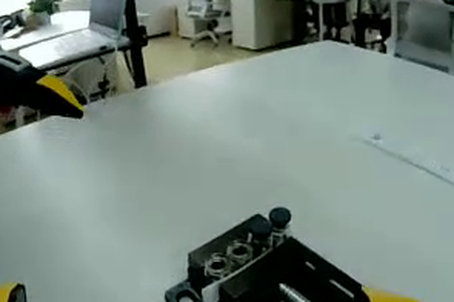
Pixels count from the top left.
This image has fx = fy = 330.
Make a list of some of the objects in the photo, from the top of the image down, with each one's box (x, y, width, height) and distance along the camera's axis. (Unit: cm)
1. black knob: [269, 206, 23, 24]; 25.1 cm
2. black knob: [249, 216, 23, 26]; 24.2 cm

